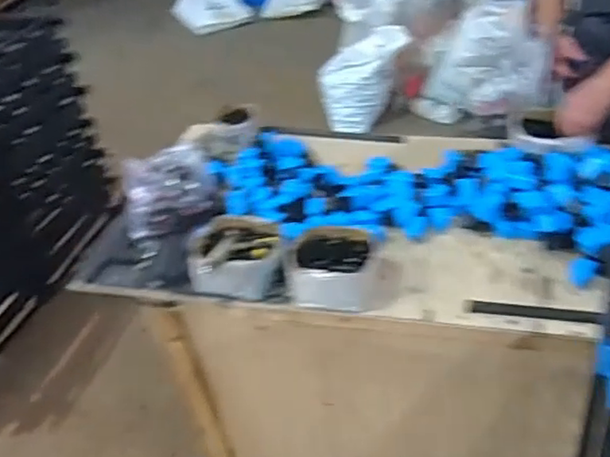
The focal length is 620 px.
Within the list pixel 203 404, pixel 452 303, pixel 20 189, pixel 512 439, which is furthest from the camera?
pixel 20 189

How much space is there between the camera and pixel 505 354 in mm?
1127

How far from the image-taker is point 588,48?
4.906ft

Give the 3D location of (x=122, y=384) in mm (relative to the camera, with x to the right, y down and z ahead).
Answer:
(-480, 413, 1678)

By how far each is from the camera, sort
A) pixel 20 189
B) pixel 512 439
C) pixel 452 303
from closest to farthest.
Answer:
pixel 452 303, pixel 512 439, pixel 20 189

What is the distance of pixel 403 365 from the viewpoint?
4.179 ft

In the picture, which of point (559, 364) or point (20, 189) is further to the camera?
point (20, 189)

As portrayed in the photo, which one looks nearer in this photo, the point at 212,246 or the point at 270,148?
the point at 212,246

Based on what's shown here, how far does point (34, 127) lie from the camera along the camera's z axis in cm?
210.4

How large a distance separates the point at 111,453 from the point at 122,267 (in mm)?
653

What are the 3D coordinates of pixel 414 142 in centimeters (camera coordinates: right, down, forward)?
(27.0, -21.1, 151.7)

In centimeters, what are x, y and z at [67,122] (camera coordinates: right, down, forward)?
(-82.8, -37.1, 223.8)

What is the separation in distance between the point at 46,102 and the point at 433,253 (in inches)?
60.39

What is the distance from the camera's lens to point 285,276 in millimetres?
1098

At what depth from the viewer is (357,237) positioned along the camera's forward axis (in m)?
1.145

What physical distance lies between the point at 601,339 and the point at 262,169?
786mm

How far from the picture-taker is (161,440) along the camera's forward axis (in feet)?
5.411

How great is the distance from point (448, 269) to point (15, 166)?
1.535 meters

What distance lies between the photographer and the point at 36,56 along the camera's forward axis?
2.144 metres

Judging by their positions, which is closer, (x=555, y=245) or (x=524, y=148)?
(x=555, y=245)

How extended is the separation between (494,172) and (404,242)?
248 millimetres

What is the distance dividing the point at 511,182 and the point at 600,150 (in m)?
0.246

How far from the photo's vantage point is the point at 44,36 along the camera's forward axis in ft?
7.166
